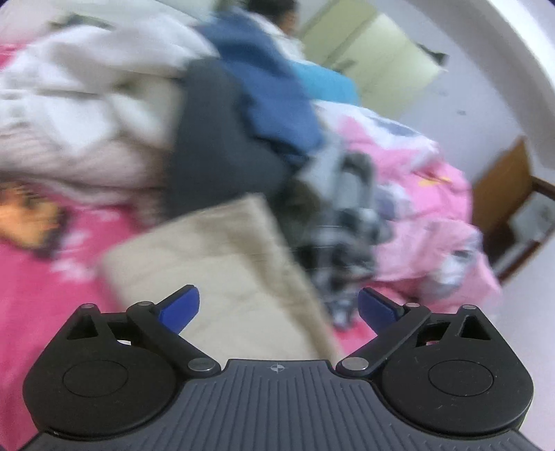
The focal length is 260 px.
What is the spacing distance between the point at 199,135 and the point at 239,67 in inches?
5.84

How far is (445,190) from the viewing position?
80.9 cm

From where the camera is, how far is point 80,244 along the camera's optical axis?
21.4 cm

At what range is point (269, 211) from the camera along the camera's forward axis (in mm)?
339

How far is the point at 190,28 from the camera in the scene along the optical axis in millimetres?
252

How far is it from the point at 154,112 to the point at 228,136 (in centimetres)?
9.6

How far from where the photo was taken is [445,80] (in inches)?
73.52

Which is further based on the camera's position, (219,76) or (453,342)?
(219,76)

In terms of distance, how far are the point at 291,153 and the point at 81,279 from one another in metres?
0.287

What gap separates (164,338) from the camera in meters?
0.072

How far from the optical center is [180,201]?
10.73 inches

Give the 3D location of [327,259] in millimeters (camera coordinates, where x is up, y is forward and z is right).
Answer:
(-45, 386, 73)

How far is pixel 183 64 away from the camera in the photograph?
255 mm

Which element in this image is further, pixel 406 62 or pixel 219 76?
pixel 406 62

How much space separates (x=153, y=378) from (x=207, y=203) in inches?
9.55

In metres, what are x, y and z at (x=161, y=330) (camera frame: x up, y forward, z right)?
(-0.034, 0.077, -0.039)

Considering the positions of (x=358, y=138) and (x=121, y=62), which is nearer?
(x=121, y=62)

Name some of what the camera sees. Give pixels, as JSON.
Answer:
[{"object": "pink bedspread", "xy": [42, 291]}, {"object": "beige garment", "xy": [222, 257]}]
